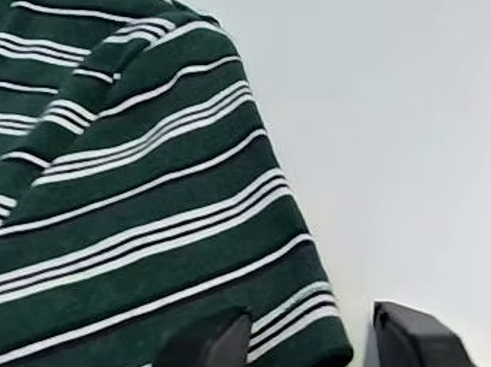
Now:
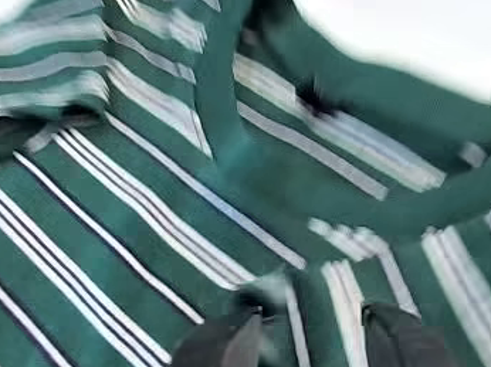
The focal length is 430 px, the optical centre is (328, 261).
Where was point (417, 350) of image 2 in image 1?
on the gripper
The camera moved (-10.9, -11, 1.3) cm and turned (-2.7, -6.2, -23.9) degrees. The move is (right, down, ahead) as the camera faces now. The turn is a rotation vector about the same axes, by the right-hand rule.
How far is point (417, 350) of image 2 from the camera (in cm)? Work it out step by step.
In image 1: it moves with the camera, so can't triangulate
Estimated depth: about 7.4 cm
